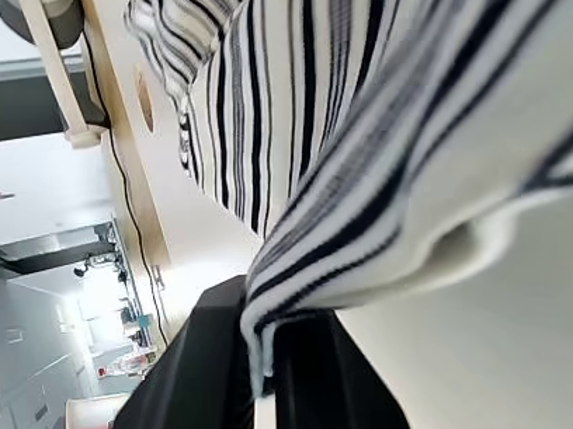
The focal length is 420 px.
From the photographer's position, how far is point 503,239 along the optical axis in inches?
2.73

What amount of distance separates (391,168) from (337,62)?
39 millimetres

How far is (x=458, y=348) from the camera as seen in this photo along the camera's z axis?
3.29 inches

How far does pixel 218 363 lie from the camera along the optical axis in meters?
0.062

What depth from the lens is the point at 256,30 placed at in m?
0.119

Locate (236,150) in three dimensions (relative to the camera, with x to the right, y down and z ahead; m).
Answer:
(-0.018, -0.022, 0.153)

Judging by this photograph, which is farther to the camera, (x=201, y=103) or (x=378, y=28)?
(x=201, y=103)

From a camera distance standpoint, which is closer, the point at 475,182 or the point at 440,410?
the point at 475,182

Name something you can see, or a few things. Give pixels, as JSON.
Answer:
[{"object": "striped hem", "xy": [288, 293]}]

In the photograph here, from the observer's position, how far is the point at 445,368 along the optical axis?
88 millimetres

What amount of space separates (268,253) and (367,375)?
0.028 meters

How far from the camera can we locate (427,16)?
0.066 metres

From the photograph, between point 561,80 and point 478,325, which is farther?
point 478,325

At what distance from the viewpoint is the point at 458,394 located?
86 mm

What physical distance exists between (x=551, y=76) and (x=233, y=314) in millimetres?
56

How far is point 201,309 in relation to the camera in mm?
73

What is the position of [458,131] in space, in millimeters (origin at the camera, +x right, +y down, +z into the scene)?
(24, -11, 61)
